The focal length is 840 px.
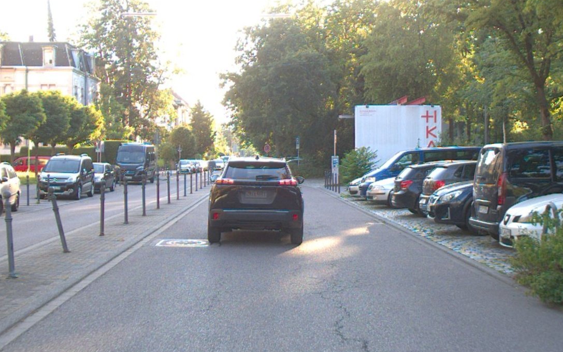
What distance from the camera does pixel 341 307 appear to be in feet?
29.3

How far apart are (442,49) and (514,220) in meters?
37.9

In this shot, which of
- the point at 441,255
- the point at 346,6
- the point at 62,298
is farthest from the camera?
the point at 346,6

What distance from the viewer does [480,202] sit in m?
15.4

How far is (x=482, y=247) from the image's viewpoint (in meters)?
14.6

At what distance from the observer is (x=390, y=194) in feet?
90.4

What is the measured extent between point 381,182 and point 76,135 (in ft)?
126

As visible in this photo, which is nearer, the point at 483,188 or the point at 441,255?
the point at 441,255

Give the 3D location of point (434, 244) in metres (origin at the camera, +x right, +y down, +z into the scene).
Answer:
(2.91, 1.23, 15.88)

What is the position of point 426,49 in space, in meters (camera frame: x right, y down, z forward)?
(9.06, -7.54, 51.95)

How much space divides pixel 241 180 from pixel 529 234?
211 inches

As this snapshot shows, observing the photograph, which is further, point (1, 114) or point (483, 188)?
point (1, 114)

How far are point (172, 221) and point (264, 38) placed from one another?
2069 inches

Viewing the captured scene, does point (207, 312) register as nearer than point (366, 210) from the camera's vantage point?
Yes

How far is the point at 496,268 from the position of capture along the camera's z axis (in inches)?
473

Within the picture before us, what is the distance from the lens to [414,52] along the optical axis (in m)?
48.4

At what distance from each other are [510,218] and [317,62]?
57.0 m

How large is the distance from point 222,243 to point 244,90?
54326mm

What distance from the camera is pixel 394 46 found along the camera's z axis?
4910 cm

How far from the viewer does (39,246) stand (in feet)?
49.7

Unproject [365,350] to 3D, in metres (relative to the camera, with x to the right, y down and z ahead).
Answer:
(0.69, 1.37, 6.91)

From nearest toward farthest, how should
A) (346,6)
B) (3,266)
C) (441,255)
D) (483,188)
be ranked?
(3,266) → (441,255) → (483,188) → (346,6)

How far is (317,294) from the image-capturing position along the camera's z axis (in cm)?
979
